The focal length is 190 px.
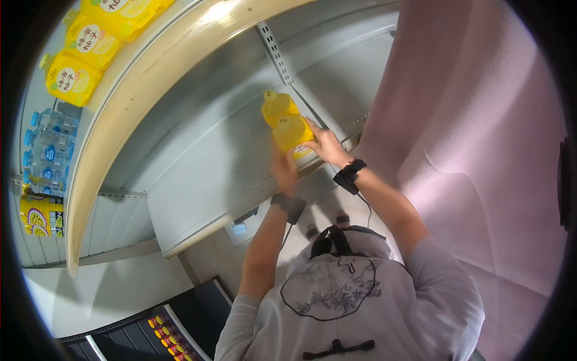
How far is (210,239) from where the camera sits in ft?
5.08

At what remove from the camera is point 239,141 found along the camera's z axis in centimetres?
61.7

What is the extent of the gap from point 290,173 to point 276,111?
168 mm

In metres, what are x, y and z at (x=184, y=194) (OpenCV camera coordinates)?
(-0.453, 0.042, 0.684)

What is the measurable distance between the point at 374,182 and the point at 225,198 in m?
0.49

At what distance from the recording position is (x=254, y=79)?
1.839ft

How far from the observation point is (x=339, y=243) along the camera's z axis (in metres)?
0.43

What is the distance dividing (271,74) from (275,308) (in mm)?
669

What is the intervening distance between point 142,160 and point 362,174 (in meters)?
0.77

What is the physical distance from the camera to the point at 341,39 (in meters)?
0.53

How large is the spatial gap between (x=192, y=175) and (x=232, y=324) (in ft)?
1.99

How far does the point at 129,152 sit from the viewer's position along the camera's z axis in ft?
1.55

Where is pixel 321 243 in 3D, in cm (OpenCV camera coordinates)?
(7.6, 15.1, 45.0)

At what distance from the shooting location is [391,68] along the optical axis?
20.6cm

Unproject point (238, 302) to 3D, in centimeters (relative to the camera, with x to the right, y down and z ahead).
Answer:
(-9.1, 20.3, 25.9)

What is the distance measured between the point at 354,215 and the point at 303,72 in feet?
3.27

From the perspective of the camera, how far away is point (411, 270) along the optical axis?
0.703 ft

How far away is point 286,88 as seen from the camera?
64.0 centimetres
